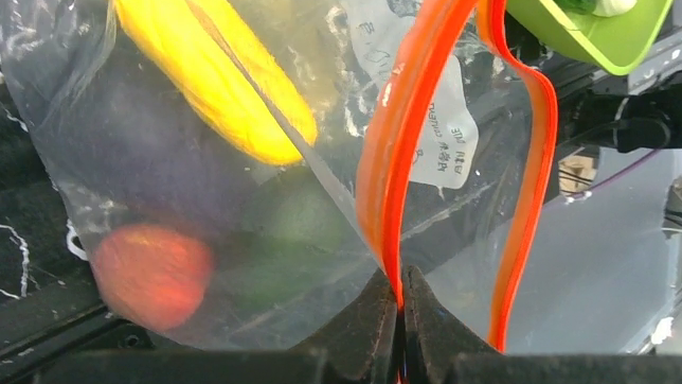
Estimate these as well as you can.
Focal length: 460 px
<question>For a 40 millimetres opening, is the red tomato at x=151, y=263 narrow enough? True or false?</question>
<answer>false</answer>
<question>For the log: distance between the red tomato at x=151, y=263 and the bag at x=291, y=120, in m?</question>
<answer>0.139 metres</answer>
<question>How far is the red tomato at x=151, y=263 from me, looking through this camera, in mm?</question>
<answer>297 millimetres</answer>
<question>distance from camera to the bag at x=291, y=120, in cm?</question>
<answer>25.5 centimetres</answer>
